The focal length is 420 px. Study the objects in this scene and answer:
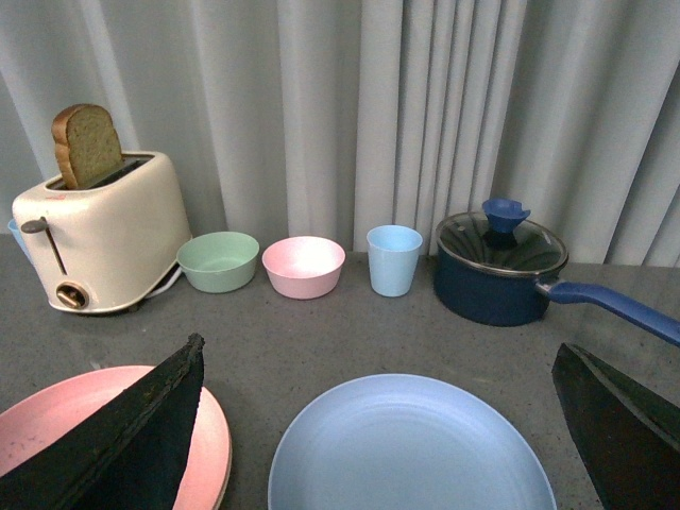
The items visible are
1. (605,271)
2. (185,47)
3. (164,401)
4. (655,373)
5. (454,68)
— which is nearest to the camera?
(164,401)

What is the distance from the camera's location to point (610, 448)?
0.082m

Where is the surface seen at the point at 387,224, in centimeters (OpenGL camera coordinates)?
(7.4, 5.6, -67.2)

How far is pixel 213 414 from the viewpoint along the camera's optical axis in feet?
1.255

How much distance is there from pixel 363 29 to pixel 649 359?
0.529m

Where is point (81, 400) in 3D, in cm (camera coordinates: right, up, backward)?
(-25.2, -13.6, -40.8)

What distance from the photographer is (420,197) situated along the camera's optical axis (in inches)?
25.19

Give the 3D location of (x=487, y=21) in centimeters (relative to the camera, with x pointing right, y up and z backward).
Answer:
(17.7, 28.8, -50.7)

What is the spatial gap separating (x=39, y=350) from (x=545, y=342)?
610 mm

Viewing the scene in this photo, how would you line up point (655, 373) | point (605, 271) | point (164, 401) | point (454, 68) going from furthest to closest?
point (605, 271) > point (454, 68) > point (655, 373) > point (164, 401)

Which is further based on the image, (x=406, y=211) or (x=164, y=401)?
(x=406, y=211)

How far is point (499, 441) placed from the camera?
37.8 cm

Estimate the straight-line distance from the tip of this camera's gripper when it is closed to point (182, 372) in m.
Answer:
0.043

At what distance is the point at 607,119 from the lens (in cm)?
58.3

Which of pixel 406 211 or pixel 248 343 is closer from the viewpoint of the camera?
pixel 248 343

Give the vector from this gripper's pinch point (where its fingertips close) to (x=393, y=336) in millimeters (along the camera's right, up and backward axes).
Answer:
(58, -72, -424)

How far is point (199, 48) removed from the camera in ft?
1.805

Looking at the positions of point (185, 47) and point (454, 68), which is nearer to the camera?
point (454, 68)

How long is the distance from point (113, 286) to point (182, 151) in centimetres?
25.8

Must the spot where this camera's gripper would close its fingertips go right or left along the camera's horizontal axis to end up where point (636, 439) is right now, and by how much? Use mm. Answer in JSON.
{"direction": "right", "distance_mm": 45}

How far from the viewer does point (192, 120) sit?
0.649 metres

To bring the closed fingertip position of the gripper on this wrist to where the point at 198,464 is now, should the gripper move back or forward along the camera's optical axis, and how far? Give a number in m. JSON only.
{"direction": "forward", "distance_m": 0.256}

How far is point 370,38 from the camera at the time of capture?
1.743 ft

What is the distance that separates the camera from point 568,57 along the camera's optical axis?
530mm

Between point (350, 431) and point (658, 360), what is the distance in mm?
377

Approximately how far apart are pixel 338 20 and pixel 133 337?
483 mm

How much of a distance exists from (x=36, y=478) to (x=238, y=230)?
2.169 ft
